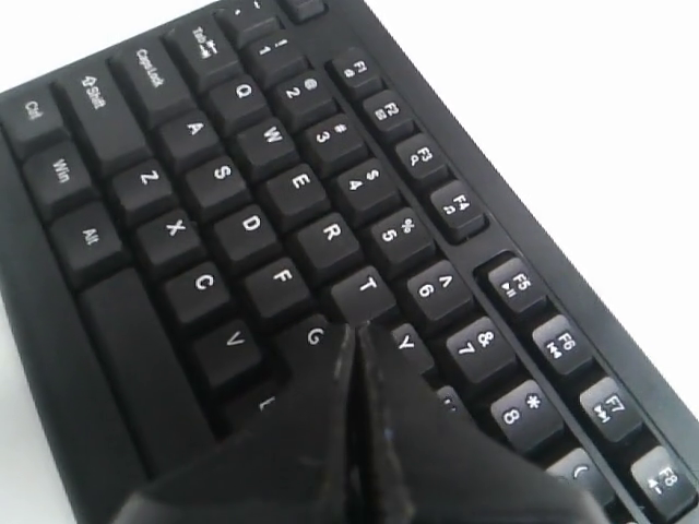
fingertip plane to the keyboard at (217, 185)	0.05 metres
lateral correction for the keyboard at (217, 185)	left
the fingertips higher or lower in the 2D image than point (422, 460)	higher
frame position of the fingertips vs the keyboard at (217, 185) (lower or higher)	lower
